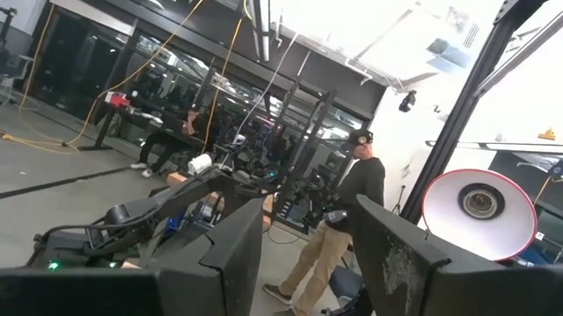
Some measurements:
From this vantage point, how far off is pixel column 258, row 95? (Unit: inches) Depth: 183.2 in.
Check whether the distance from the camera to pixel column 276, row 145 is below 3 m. No.
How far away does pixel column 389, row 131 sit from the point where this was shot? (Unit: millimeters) Pixel column 389, row 131 sits about 4585 mm away.
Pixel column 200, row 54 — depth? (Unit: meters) I'd say 4.568 m.
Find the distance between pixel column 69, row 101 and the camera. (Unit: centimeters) Pixel column 69, row 101 sits about 456.1 cm away.
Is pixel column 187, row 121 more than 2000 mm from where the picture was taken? Yes.
